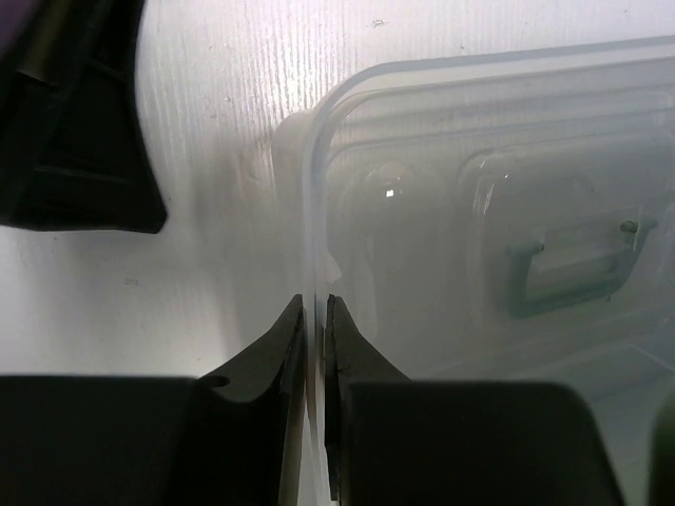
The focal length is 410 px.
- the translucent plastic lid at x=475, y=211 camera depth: 26 cm
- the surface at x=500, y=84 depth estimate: 25 cm
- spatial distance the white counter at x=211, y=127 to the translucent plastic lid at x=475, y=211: 17 cm
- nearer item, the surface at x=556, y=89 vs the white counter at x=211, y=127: the white counter at x=211, y=127
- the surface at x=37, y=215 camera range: 15 cm
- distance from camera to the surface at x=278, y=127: 22 cm
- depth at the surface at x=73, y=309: 21 cm
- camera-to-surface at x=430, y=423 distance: 3 cm
